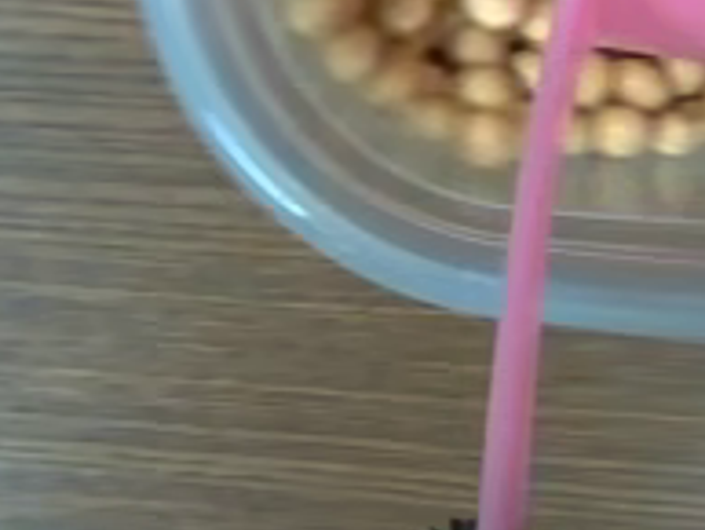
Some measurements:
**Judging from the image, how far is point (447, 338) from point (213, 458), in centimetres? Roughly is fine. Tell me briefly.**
I get 4 centimeters.

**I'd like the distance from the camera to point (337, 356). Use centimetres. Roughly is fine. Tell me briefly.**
About 20 centimeters from the camera.

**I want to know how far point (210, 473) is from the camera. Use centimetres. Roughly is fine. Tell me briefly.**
Roughly 21 centimeters.

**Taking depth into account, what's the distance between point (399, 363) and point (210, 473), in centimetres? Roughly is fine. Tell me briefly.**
That's roughly 4 centimeters.

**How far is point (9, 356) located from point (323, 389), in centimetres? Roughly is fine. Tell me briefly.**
I'd say 5 centimeters.

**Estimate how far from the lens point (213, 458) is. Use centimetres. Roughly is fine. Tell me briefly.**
Point (213, 458) sits about 21 centimeters away.

